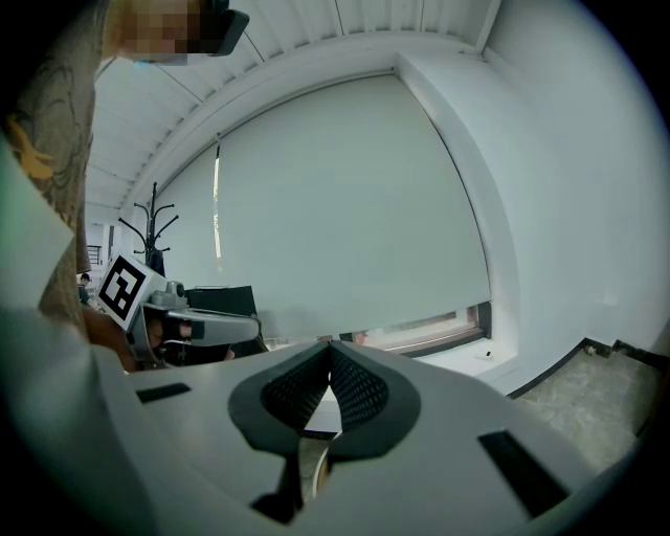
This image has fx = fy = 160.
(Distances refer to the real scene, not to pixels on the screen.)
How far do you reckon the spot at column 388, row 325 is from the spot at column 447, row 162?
100.9cm.
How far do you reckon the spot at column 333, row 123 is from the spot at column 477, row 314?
162.2cm.
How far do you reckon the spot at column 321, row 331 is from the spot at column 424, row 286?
61.4cm.
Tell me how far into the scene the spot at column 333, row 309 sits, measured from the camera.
85.2cm.
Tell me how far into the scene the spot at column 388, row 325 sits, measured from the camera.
79.2cm.
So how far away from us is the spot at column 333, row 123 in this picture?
86.7cm.
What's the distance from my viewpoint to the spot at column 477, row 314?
81.5cm.
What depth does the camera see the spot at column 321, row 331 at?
86.4cm.
